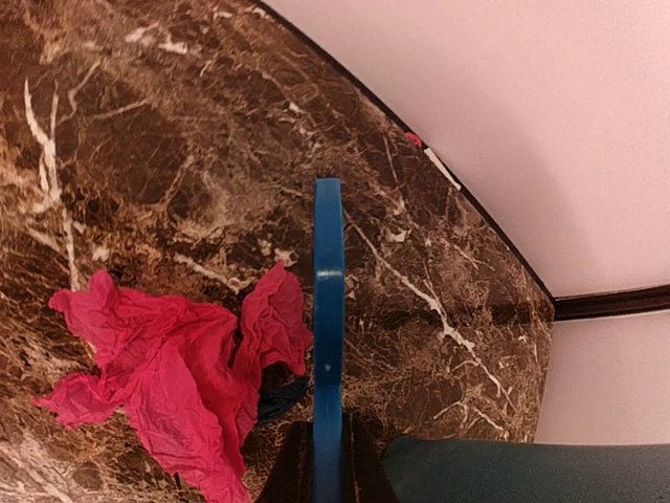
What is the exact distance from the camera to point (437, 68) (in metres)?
0.280

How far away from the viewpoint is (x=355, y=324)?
24.5cm

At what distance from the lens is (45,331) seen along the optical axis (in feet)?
0.441

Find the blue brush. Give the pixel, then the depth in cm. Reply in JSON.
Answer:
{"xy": [329, 293], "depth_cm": 8.8}

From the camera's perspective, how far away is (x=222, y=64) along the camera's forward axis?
0.216m

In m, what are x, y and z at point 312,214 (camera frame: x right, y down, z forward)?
(-0.008, -0.025, 0.239)

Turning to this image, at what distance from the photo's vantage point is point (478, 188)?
384 mm

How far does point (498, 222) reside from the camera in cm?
40.2

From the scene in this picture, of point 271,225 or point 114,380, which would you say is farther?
point 271,225

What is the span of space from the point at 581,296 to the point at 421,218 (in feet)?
1.325

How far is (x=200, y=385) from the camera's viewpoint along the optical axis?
0.486 ft

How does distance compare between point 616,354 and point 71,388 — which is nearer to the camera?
point 71,388

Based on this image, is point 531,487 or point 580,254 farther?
point 580,254

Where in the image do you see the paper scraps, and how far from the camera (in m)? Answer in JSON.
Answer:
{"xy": [168, 366], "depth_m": 0.144}

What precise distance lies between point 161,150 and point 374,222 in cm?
16.1

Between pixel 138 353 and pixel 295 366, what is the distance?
0.303ft

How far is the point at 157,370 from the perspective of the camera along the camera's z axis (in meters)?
0.144

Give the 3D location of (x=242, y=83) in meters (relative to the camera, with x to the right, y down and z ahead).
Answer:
(-0.057, -0.115, 0.223)

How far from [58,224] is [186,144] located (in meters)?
0.087
